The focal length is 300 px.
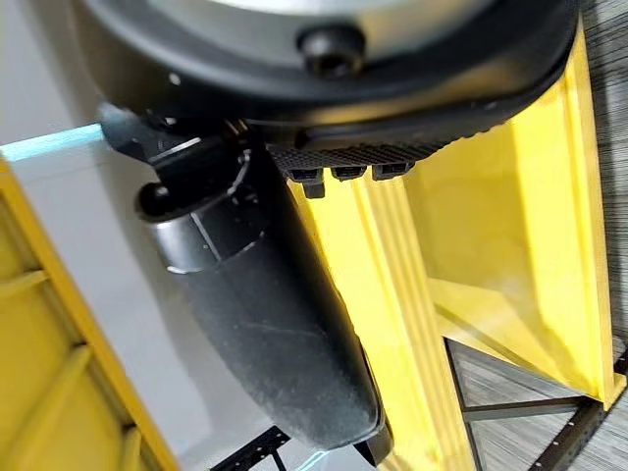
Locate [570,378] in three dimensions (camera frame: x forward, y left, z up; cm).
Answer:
(57.0, -50.0, -25.9)

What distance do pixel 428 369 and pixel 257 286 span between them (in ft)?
1.089

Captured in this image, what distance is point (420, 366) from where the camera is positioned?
329 millimetres

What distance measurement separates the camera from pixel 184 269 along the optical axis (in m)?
0.061

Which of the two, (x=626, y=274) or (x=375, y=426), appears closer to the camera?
(x=375, y=426)

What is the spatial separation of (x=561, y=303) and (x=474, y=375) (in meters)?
0.611

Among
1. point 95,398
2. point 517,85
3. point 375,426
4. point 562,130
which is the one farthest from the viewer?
point 95,398

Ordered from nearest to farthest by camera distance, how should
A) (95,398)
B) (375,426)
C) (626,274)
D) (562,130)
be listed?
(375,426)
(562,130)
(95,398)
(626,274)

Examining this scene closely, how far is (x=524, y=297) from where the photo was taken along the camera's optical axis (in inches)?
22.92

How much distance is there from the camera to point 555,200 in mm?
472

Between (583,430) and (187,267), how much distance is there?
73.0 cm

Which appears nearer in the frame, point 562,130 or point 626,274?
point 562,130

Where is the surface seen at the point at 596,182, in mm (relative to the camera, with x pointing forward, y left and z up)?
(443, -427, 94)

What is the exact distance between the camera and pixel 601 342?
1.677 ft

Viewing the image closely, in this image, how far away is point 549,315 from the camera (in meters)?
0.557

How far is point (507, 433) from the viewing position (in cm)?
100.9

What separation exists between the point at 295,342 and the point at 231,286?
0.074 feet

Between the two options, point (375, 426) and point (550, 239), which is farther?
point (550, 239)

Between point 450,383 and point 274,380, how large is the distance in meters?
0.353

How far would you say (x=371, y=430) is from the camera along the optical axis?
9.2cm

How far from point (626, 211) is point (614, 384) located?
1.062 ft

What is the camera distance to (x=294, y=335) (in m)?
0.072

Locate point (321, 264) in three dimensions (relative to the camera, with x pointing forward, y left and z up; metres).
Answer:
(0.077, -0.002, -0.005)
